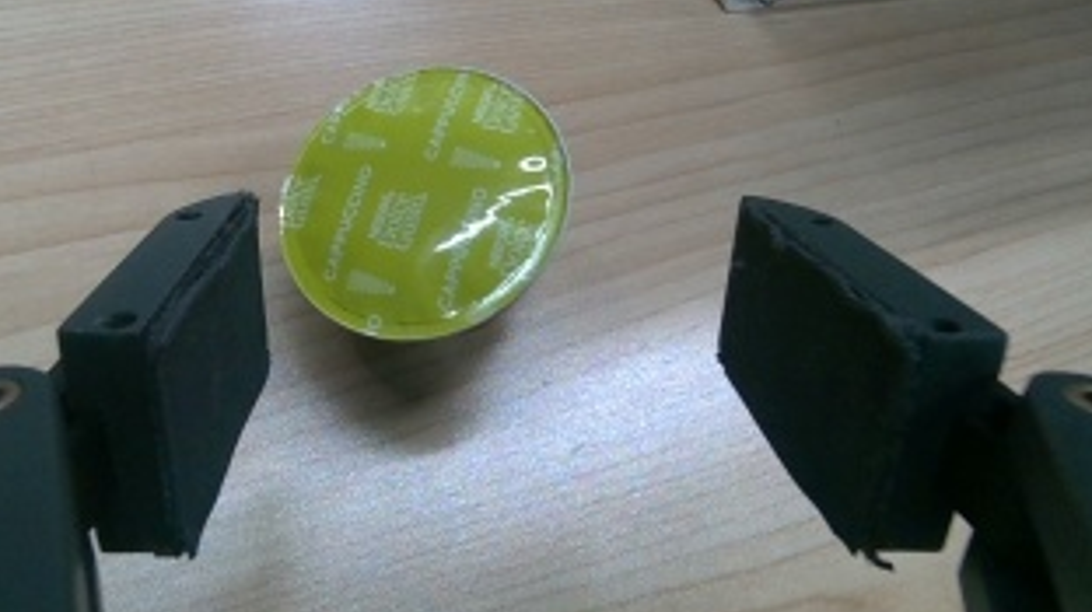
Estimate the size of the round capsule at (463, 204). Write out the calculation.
Physical span ≈ 4.9 cm
Endpoints: (281, 204), (565, 204)
Apparent span = 565 - 281 = 284 px
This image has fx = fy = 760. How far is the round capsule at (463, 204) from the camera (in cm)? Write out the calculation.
Distance from the camera = focal length × physical span / apparent span = 760 × 4.9 / 284 = 13.1 cm
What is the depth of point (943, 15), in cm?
25.1
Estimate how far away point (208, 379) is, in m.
0.085
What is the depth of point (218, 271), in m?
0.087
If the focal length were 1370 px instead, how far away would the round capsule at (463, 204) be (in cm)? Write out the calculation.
Distance from the camera = focal length × physical span / apparent span = 1370 × 4.9 / 284 = 23.6 cm
